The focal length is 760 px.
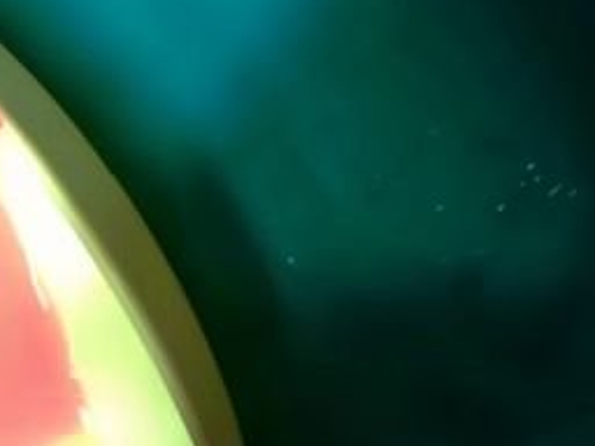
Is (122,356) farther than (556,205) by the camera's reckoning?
Yes

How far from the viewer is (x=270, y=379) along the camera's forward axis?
0.300ft

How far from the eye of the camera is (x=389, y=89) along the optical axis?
78 millimetres

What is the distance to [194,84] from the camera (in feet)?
0.28

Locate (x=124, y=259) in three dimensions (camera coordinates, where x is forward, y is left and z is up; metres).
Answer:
(0.088, 0.020, -0.004)

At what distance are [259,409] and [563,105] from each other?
5.0 cm

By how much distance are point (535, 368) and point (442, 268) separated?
0.046 feet

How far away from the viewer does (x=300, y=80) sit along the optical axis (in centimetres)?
8.1

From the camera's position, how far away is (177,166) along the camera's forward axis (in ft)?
0.29

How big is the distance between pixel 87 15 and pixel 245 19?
20 mm

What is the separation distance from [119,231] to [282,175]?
0.068 feet

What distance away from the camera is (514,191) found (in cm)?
7.6

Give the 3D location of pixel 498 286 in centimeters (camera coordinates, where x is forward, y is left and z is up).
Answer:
(7.9, -2.1, -0.7)

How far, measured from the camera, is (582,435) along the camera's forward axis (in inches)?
3.14

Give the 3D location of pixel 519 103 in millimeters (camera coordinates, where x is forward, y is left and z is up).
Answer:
(74, -21, 11)

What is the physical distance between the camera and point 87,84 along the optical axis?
9.0 cm

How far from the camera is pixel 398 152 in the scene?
79mm
